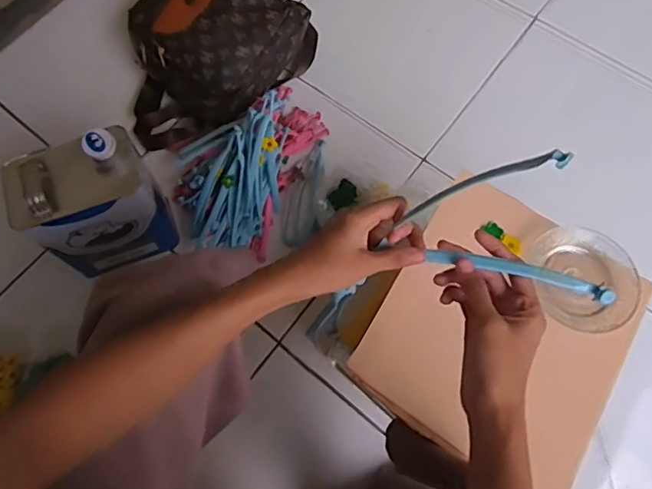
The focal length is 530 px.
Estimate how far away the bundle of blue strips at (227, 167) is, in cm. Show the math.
Endpoints: (265, 94), (248, 247)
Physical size: about 24.6 cm
Apparent size = sqrt((265 - 248)^2 + (247 - 94)^2) = 154 px
Depth = focal length * physical size / apparent size = 530 * 24.6 / 154 = 84.7 cm
